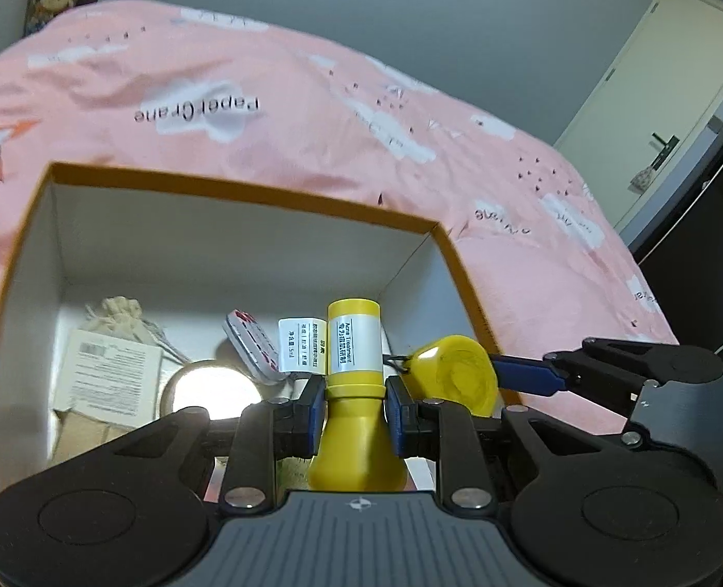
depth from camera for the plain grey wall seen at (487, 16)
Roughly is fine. approximately 160cm
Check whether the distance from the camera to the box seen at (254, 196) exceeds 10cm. yes
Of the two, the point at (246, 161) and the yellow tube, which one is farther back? the point at (246, 161)
